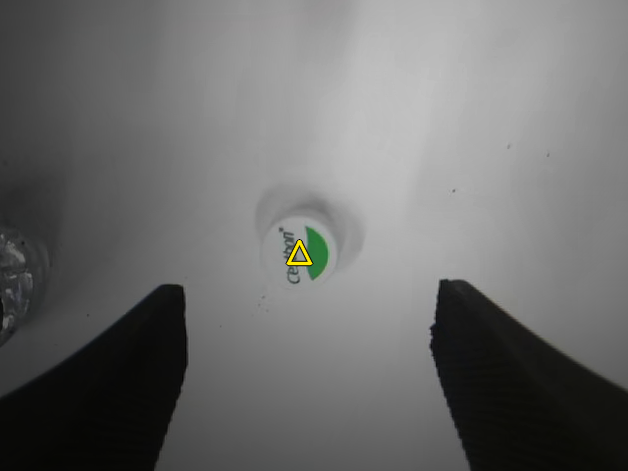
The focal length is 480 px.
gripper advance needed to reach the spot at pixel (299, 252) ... 7.0 cm
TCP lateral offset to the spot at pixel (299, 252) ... 0.3 cm left
